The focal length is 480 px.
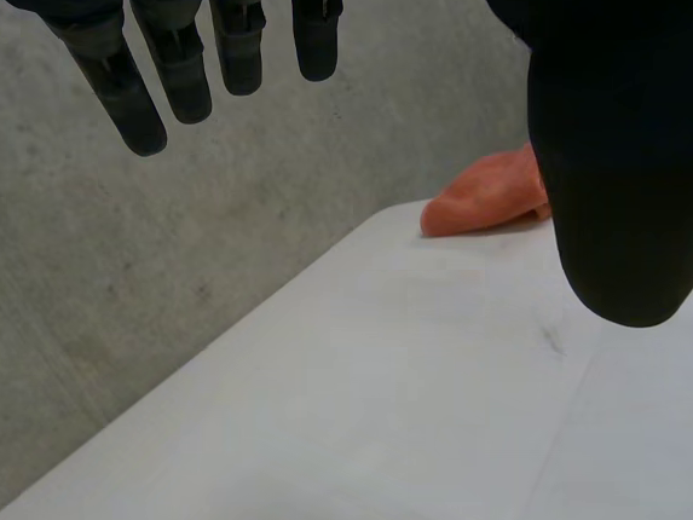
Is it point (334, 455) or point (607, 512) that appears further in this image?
point (334, 455)

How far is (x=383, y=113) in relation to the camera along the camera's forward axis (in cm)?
104.4

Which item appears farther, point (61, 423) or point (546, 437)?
point (61, 423)

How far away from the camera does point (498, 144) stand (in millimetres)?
1391

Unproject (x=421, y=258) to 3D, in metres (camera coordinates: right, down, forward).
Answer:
(0.104, -0.003, 0.663)

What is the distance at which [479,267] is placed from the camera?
56.2cm

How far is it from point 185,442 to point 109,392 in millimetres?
203

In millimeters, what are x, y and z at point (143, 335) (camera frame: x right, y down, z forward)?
(-287, 107, 661)

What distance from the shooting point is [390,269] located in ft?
2.224

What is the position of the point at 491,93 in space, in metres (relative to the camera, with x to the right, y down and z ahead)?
(0.420, -0.483, 1.379)

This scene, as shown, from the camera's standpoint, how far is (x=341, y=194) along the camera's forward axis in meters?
0.943

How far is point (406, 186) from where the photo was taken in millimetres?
1087

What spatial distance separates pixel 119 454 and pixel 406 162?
818mm

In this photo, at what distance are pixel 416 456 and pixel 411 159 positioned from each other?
85.5cm

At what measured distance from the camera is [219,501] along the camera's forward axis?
0.386 m

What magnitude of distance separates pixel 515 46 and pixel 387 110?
0.715 metres

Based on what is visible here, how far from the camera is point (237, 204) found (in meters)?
0.778

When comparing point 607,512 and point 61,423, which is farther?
point 61,423

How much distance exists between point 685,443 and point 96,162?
0.679 m

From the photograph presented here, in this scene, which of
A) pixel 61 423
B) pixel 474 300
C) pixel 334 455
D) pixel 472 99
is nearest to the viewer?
pixel 334 455

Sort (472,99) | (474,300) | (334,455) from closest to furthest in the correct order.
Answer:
(334,455) → (474,300) → (472,99)

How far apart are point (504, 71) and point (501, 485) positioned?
55.17 inches

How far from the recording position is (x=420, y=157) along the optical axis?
1.125 metres
